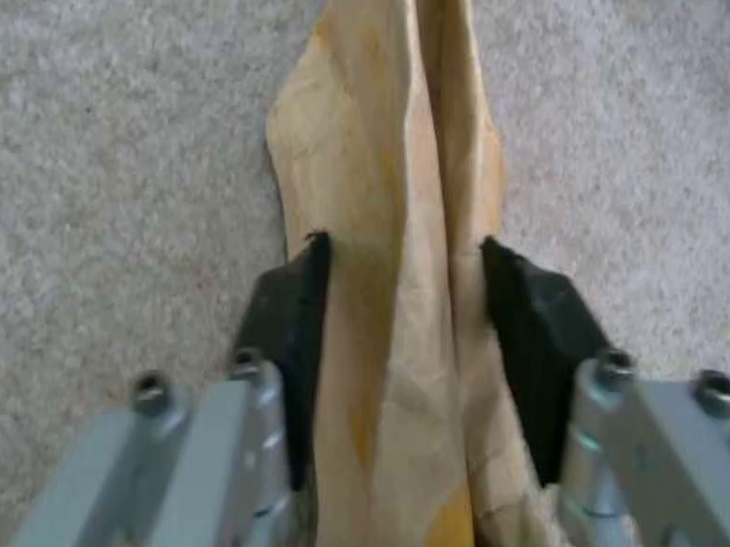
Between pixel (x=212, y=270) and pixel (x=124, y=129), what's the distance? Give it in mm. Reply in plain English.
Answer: approx 41 mm
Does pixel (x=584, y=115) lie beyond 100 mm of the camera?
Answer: Yes
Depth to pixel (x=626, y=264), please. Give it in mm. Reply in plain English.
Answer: Around 223 mm.
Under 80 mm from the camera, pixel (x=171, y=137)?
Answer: No
